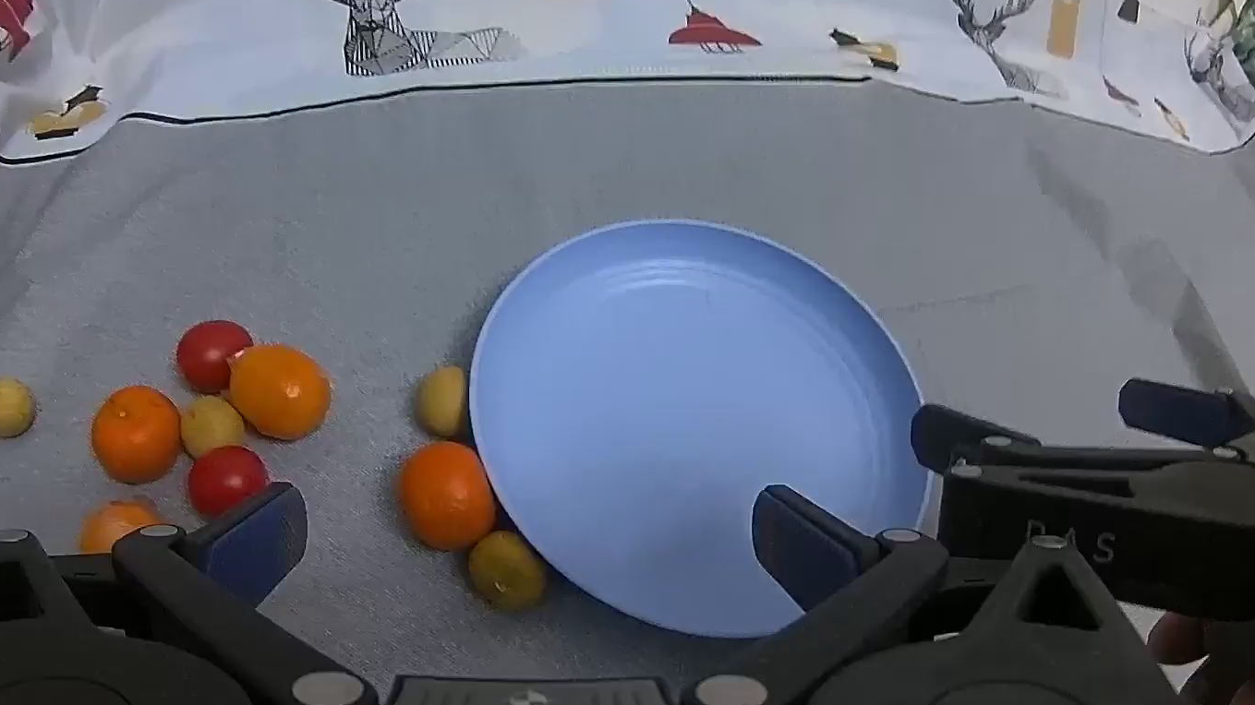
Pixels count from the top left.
**Question:** To reach the small yellow-green fruit at (6,409), does the orange fruit at (447,500) need to go left or right, judging by the image?
**Answer:** left

**Question:** With the gripper camera view in mind, would the orange fruit at (447,500) be narrower than 1.7 inches? Yes or no?
**Answer:** yes

**Question:** Which horizontal direction in the frame leads the blue plate at (657,371) to the small yellow-green fruit at (6,409)?
**Answer:** left

**Question:** Does the blue plate at (657,371) need to move down or up in the image so that it reaches the orange fruit at (447,500)?
**Answer:** down

